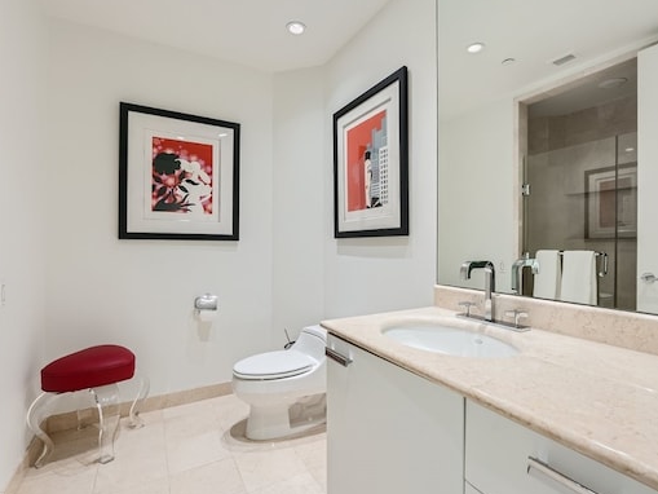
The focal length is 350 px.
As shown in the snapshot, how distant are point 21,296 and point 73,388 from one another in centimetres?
51

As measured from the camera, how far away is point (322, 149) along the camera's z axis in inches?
101

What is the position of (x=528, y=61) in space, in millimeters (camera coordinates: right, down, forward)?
(785, -730, 1305)

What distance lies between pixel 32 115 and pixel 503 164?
94.3 inches

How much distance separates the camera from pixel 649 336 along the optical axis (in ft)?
3.00

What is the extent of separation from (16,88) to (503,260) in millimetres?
2346

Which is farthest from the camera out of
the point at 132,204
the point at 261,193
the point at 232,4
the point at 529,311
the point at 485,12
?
the point at 261,193

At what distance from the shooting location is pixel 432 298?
65.1 inches

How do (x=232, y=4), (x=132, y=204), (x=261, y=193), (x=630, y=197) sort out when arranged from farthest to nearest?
1. (x=261, y=193)
2. (x=132, y=204)
3. (x=232, y=4)
4. (x=630, y=197)

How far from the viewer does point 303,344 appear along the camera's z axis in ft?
7.36

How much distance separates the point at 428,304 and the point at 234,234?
60.9 inches

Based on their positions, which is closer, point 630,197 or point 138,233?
point 630,197

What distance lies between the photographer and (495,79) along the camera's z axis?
4.73ft

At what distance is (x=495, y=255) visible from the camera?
1426 mm

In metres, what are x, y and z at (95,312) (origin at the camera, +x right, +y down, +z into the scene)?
(-1.45, 0.40, 2.25)

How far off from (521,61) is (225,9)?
5.33 feet

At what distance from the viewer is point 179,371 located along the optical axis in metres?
2.48

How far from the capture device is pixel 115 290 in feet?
7.53

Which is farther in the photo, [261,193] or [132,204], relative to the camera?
[261,193]

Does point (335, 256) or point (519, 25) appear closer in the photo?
point (519, 25)

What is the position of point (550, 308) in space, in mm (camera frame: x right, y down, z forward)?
(766, 211, 1160)

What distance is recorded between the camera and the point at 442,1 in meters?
1.57

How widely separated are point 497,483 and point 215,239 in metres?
2.25
